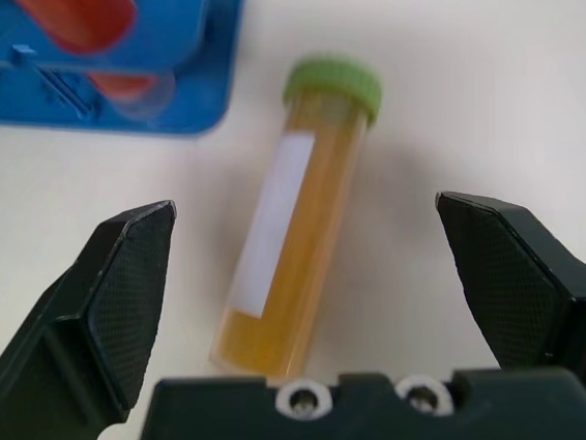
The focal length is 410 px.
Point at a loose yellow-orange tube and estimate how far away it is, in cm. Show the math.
Position in the image: (296, 244)
Opposite edges: (257, 206), (338, 229)
Size in pixels = √((338 - 257)² + (229 - 206)²) = 84 px
Physical size ≈ 2.6 cm
Depth = focal length × physical size / size in pixels = 410 × 2.6 / 84 = 12.7 cm
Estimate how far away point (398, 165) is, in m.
0.146
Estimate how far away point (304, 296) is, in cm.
11.9
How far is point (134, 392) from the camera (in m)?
0.074
